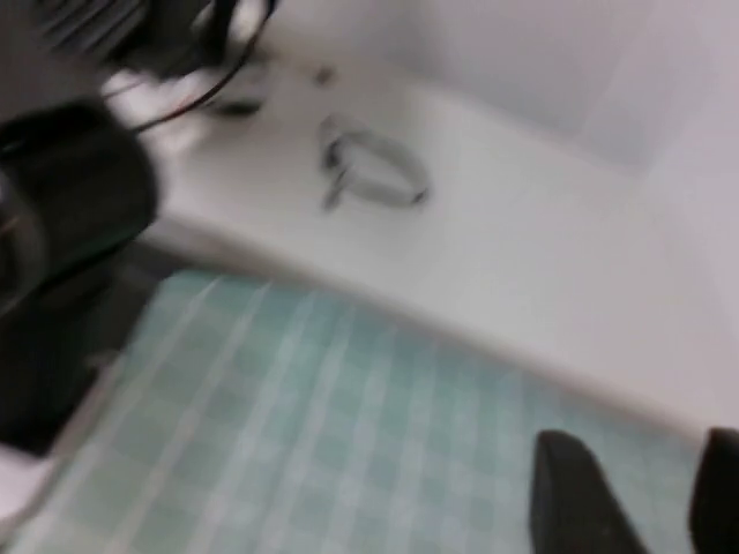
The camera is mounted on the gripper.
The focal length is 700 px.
What's the camera's distance to pixel (580, 424), in centimeters? Reply in plain English.
Answer: About 49.5 cm.
please estimate depth for pixel (673, 442)
[centimeters] Reply in plain English.
Answer: I'd say 51.6 cm.
What's the z-distance of pixel (553, 446) from the camera, in centimeters? Reply in plain English.
Answer: About 10.6 cm from the camera.
Which is the closer of the two, pixel (544, 454) or pixel (587, 521)? Reply in plain English.
Answer: Pixel (587, 521).
Please tell me the depth of pixel (577, 472) as seen from the camera. [centimeters] Reply in plain English.
Answer: I'd say 9.6 cm.
distance from pixel (580, 424) to pixel (673, 442), in centimeters? Reply in plain English.
Answer: Close to 7.9 cm.
Camera distance of pixel (546, 473), in centimeters? Reply in plain English.
Answer: Pixel (546, 473) sits about 9.8 cm away.
Q: distance between pixel (553, 446) and pixel (587, 521), in centimeters? Reply in plain English.
Answer: It's about 2.2 cm.
